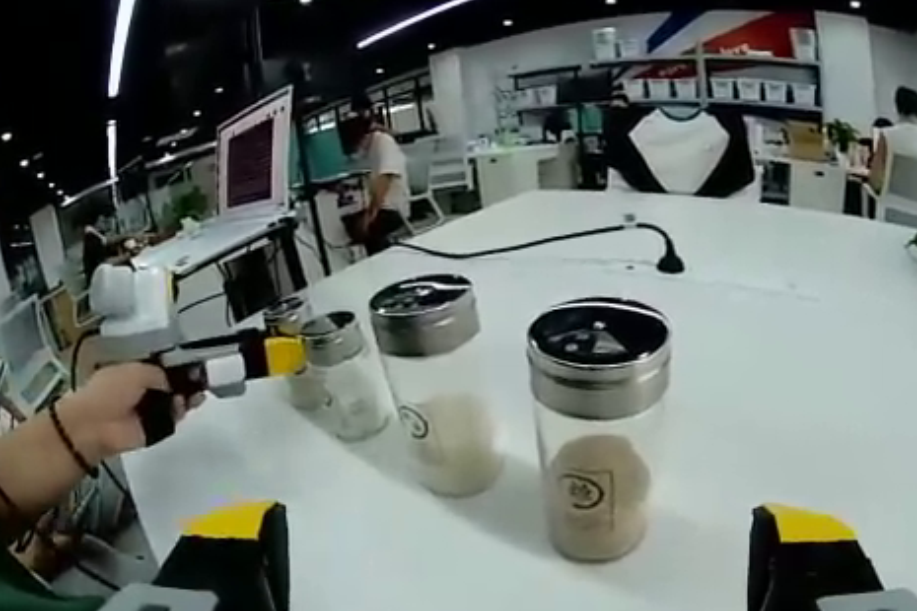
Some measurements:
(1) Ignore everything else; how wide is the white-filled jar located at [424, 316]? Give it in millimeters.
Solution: 46 millimeters
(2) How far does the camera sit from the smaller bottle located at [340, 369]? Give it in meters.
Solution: 0.257 meters
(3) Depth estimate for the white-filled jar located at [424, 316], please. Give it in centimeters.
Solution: 18.3 centimeters
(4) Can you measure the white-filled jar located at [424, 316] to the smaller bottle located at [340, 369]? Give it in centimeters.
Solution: 11.1 centimeters
